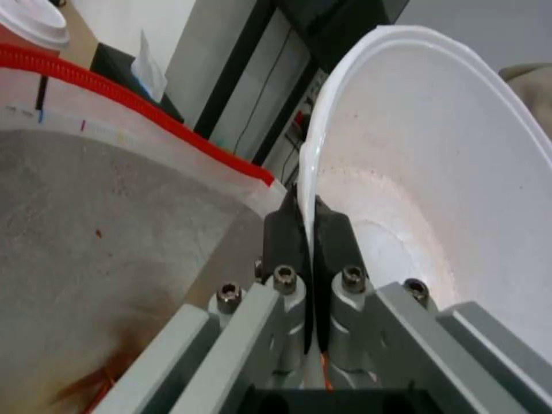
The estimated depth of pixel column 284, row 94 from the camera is 132.4 cm.
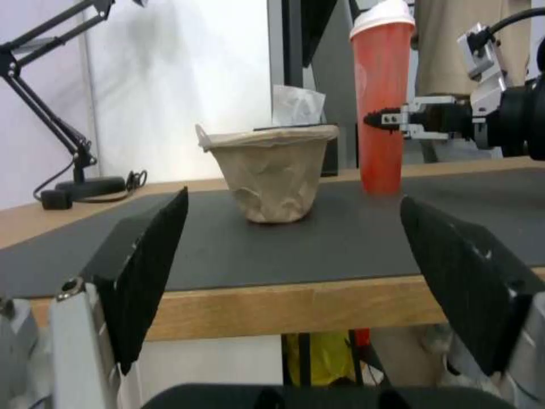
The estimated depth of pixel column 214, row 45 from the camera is 79.9 cm.
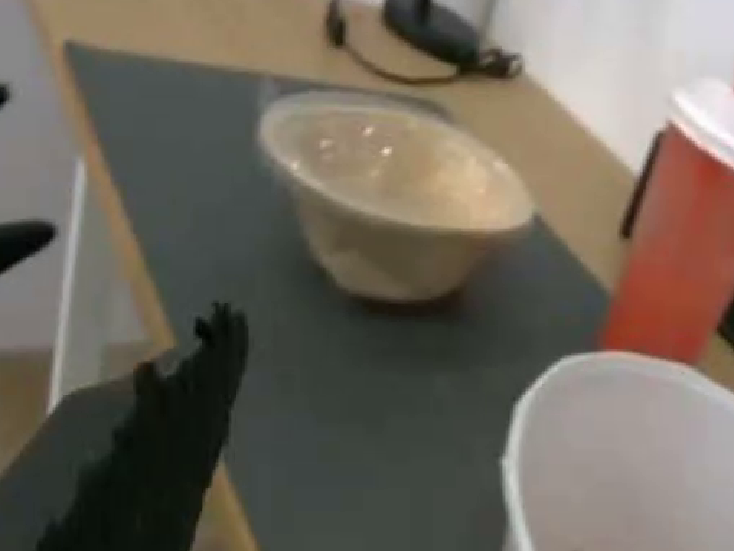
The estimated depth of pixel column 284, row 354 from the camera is 46.4 cm.
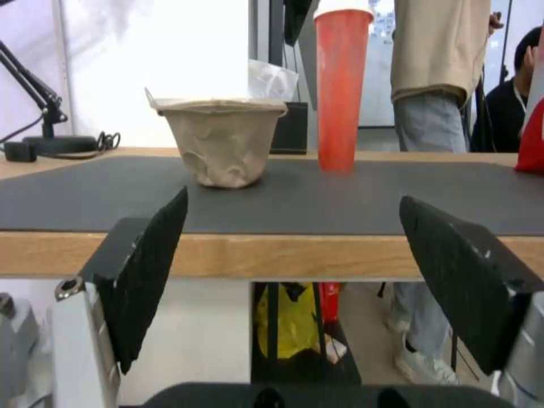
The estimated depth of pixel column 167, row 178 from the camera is 36.2 cm.
